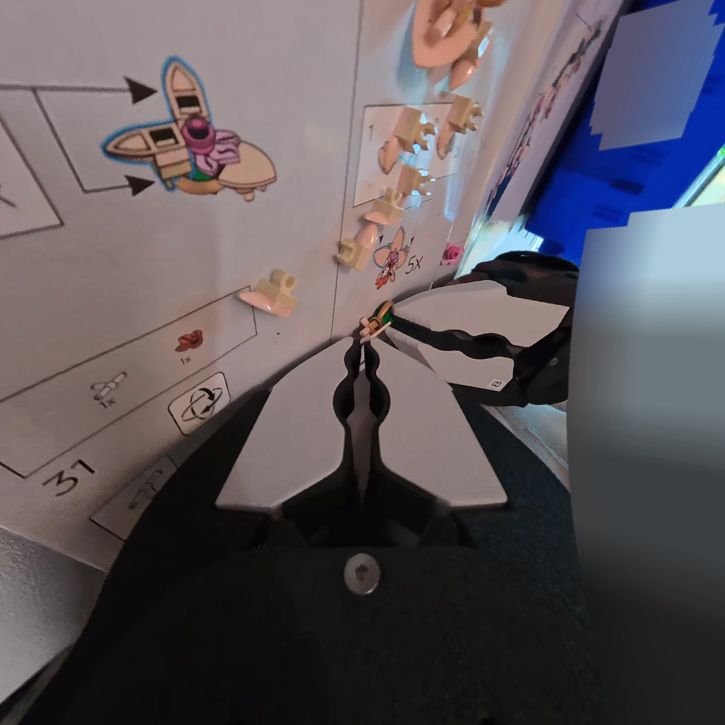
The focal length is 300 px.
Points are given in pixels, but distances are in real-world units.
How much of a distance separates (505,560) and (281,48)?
0.326ft

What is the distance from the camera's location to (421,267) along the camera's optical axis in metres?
0.17

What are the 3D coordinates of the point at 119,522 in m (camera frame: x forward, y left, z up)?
(0.083, 0.066, -0.044)

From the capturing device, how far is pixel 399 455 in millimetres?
74

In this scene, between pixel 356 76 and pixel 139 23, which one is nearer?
pixel 139 23

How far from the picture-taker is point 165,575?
0.175ft

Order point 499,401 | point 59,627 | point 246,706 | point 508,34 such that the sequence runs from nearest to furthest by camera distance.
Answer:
point 246,706 < point 59,627 < point 508,34 < point 499,401

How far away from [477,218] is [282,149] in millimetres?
163

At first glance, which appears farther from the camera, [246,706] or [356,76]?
[356,76]

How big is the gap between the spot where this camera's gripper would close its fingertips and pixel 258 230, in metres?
0.08

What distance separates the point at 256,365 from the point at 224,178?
2.09 inches

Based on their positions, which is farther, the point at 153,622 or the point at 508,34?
the point at 508,34

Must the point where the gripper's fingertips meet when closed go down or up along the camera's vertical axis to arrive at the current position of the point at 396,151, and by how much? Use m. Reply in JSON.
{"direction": "up", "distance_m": 0.056}

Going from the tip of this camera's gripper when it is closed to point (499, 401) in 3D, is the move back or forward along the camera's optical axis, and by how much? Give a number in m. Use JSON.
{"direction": "forward", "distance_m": 0.052}

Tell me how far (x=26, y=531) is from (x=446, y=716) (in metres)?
0.09

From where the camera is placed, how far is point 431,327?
0.15m

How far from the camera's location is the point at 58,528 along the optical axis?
6.9cm

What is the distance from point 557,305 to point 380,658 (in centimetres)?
16.3

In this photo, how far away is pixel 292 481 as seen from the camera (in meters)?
0.07

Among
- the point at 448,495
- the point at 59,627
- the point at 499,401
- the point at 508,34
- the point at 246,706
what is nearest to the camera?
the point at 246,706

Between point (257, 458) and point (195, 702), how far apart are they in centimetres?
4.1

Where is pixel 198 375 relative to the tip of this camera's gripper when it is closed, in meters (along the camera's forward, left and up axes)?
(-0.065, 0.043, -0.012)

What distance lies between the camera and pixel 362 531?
181mm

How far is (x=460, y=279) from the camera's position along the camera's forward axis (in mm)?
180

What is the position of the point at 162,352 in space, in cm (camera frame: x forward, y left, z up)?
(6.7, 4.4, 0.2)

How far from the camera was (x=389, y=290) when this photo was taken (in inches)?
5.89

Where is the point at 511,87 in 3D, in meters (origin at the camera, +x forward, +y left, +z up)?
(0.132, -0.065, 0.120)
